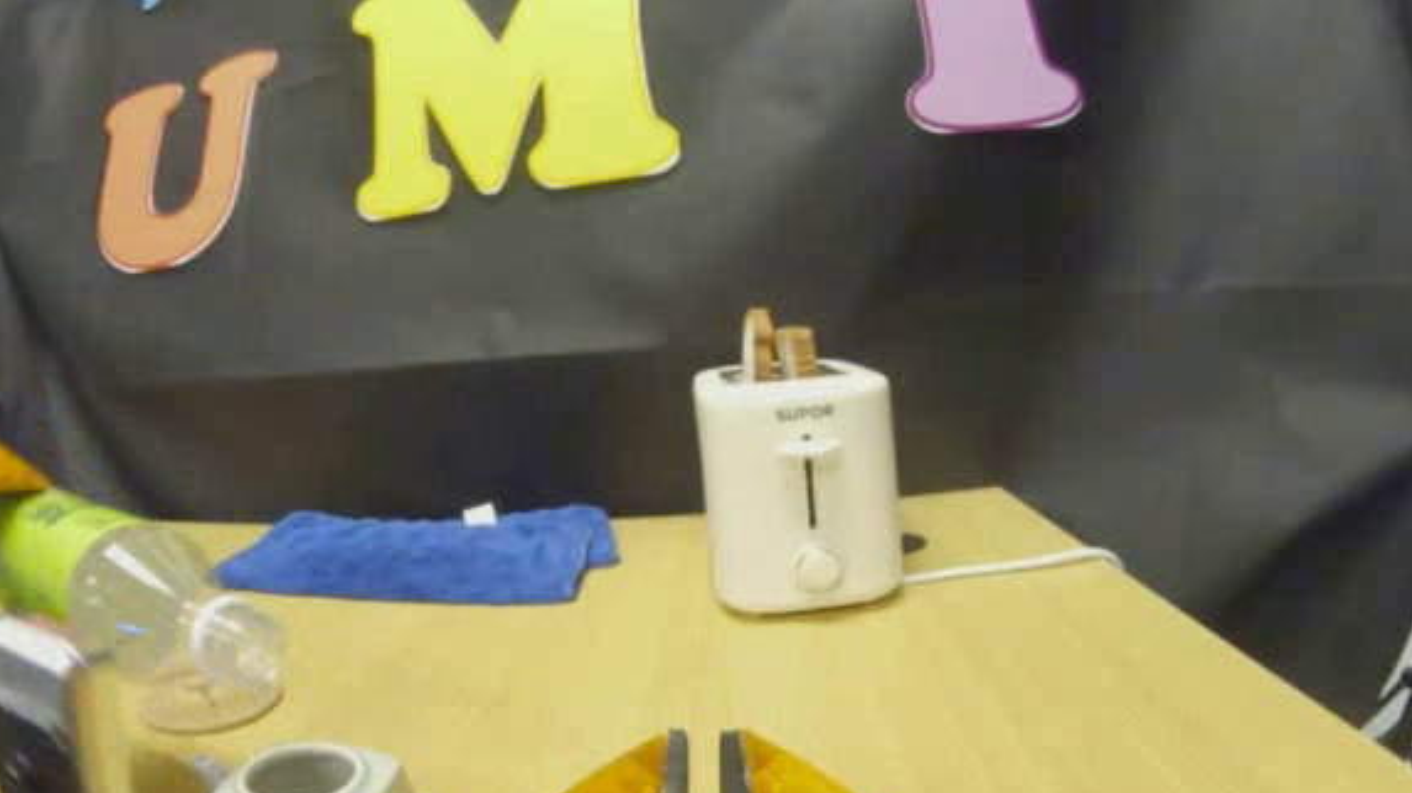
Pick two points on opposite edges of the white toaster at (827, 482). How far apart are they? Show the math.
Physical span ≈ 12.0 cm
Opposite edges: (706, 493), (895, 476)
Span in pixels = sqrt((895 - 706)^2 + (493 - 476)^2) = 190 px
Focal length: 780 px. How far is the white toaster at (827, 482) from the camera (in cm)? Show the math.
Depth = focal length * physical span / span in pixels = 780 * 12.0 / 190 = 49.3 cm
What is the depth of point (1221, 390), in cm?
60.8
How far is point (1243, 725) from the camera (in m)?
0.260
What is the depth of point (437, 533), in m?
0.677
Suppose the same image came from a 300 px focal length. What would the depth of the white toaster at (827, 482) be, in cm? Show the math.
Depth = focal length * physical span / span in pixels = 300 * 12.0 / 190 = 18.9 cm
